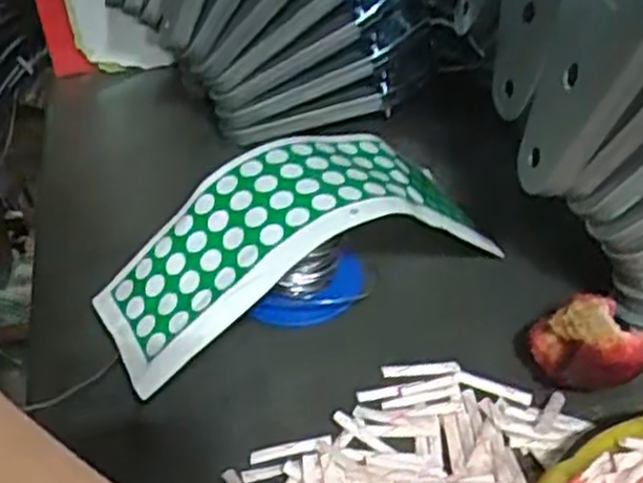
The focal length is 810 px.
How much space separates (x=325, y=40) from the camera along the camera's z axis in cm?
47.2

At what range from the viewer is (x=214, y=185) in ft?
1.154

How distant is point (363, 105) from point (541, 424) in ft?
0.816

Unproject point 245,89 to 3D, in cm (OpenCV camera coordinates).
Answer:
(-4.5, -9.1, 48.2)

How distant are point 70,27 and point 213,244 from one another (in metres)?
0.281

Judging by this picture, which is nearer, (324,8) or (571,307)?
(571,307)

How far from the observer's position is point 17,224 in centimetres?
161.4

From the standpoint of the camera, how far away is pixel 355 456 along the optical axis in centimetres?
31.0

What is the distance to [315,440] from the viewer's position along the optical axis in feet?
1.040

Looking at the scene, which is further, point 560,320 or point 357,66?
point 357,66

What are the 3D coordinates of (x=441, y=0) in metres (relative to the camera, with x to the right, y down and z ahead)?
(0.073, -0.147, 0.497)

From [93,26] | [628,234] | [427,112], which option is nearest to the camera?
[628,234]

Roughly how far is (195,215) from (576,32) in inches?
6.69

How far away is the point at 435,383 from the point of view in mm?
336

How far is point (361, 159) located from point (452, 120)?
6.74 inches

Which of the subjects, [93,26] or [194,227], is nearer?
[194,227]

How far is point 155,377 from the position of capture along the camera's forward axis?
312 millimetres

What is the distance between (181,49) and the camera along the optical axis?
0.462 meters

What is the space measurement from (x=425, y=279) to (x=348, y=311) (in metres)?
0.045

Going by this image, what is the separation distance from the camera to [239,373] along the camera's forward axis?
1.141ft

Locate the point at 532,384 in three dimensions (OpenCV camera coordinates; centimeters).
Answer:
(8.7, 5.9, 33.7)

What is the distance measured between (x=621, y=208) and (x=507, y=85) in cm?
9.6

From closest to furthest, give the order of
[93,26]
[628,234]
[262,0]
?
1. [628,234]
2. [262,0]
3. [93,26]
